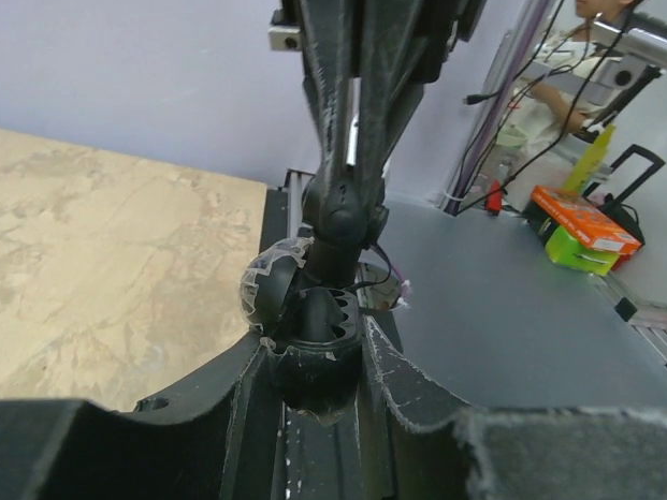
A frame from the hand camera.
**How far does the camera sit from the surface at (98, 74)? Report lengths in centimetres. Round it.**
The camera is 63 centimetres from the surface at (98, 74).

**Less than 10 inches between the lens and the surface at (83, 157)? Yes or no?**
no

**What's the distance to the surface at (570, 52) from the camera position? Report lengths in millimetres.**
It's 668 millimetres away.

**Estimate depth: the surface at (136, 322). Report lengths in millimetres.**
Maybe 395 millimetres.

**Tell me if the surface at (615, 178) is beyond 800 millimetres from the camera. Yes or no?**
yes

